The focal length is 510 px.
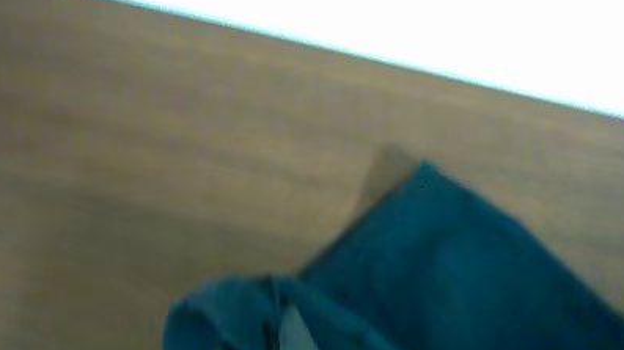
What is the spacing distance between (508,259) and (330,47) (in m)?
0.183

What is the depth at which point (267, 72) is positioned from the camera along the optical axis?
1.137ft

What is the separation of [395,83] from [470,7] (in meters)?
0.071

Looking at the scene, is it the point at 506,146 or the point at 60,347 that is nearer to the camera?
the point at 60,347

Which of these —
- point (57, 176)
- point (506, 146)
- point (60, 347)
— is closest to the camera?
point (60, 347)

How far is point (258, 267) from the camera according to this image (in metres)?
0.287

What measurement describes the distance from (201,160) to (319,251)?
8.9cm

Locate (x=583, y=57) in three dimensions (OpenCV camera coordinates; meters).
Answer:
(0.183, -0.080, 0.356)

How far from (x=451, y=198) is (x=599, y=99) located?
157 mm

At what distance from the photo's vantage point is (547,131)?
0.375 m

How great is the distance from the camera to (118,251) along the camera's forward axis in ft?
0.896

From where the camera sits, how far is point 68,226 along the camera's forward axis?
27.3cm

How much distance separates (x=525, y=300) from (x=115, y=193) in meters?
0.245

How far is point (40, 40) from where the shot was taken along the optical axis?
0.321 meters

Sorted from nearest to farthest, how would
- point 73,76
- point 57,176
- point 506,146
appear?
point 57,176, point 73,76, point 506,146

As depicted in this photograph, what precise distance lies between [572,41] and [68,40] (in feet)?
1.099

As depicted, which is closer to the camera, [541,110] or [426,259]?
[426,259]

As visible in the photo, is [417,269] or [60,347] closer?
[60,347]

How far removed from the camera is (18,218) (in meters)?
0.268

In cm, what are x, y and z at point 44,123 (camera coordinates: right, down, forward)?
(-16.2, -3.1, 29.6)

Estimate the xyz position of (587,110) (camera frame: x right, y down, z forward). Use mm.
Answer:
(203, -48, 392)

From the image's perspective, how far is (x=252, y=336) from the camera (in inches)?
3.12

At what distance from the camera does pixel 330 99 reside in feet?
1.143
